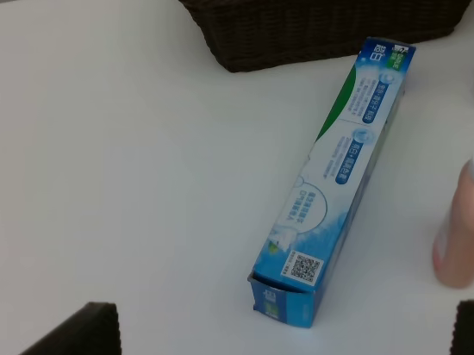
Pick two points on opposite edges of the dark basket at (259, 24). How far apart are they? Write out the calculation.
True size ≈ 23.9 cm
Edge pixels: (199, 26), (454, 26)
Size in pixels = 454 - 199 = 255 px
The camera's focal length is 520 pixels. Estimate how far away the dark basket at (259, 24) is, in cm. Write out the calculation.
Depth = focal length × true size / size in pixels = 520 × 23.9 / 255 = 48.7 cm
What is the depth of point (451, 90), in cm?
47.3
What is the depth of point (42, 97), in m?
0.490
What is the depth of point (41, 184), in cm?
43.2
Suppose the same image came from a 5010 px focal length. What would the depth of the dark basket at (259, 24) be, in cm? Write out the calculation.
Depth = focal length × true size / size in pixels = 5010 × 23.9 / 255 = 469.6 cm
